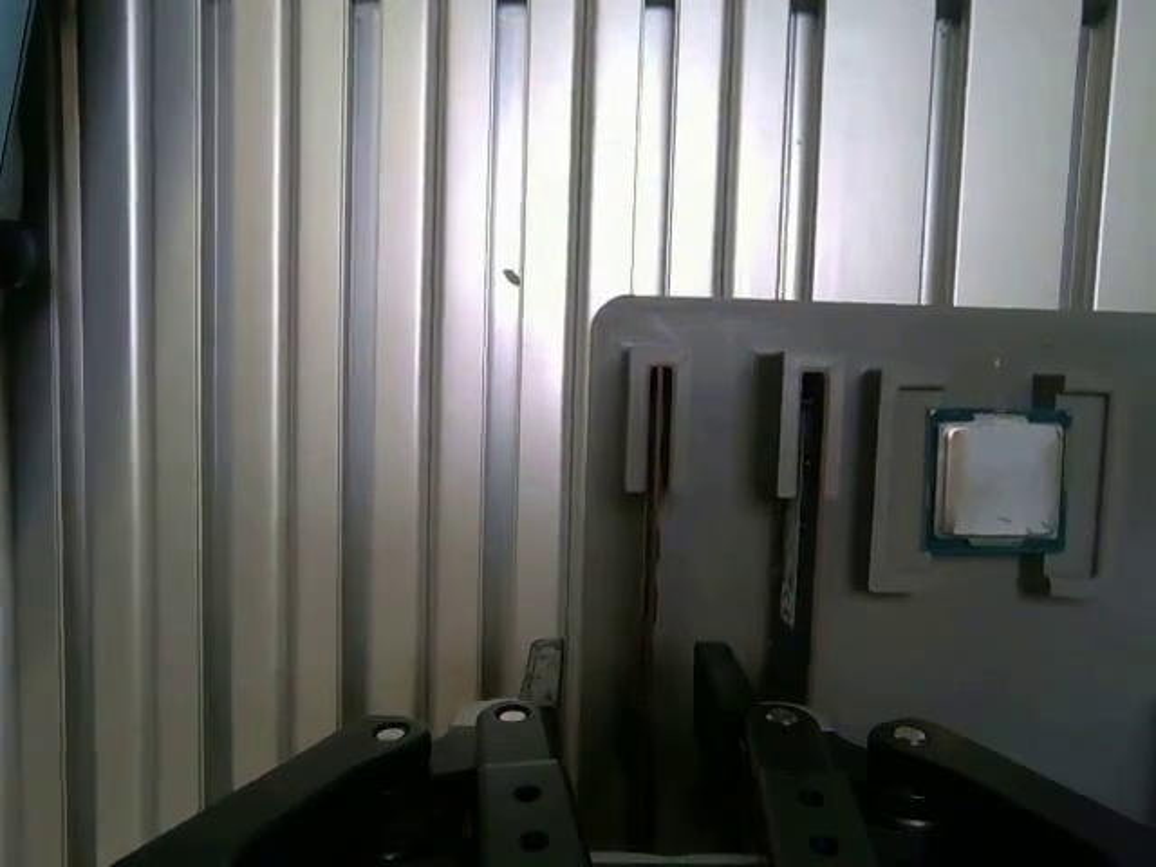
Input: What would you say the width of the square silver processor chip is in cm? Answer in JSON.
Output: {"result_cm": 3.2}
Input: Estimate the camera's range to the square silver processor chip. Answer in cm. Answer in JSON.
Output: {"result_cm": 18.0}
